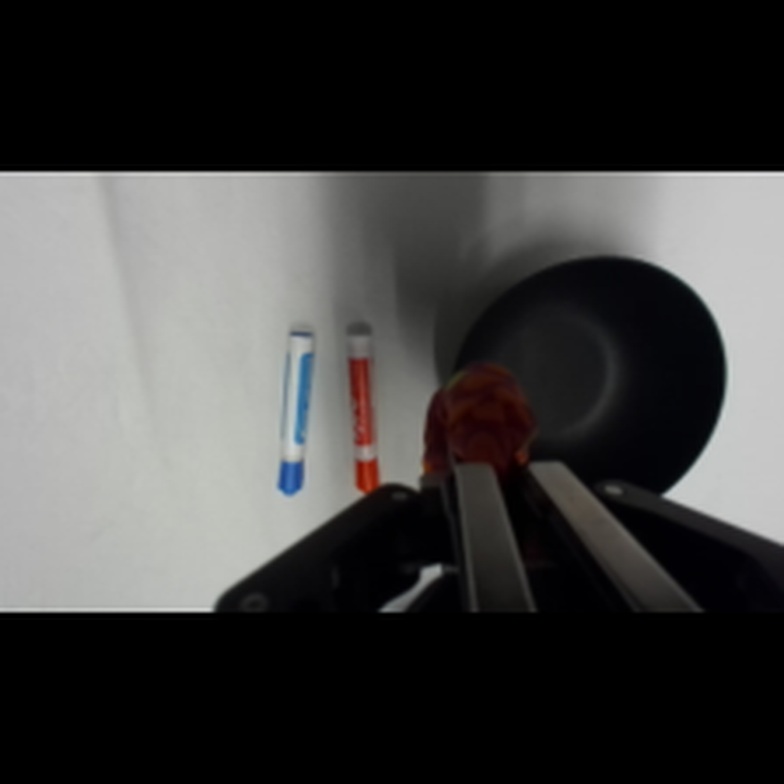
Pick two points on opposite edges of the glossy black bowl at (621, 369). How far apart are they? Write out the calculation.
Actual size ≈ 14.0 cm
Opposite edges: (537, 442), (688, 291)
Size in the image = √((688 − 537)² + (442 − 291)²) = 214 px
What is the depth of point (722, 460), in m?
0.35
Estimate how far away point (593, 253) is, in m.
0.30
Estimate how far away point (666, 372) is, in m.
0.29
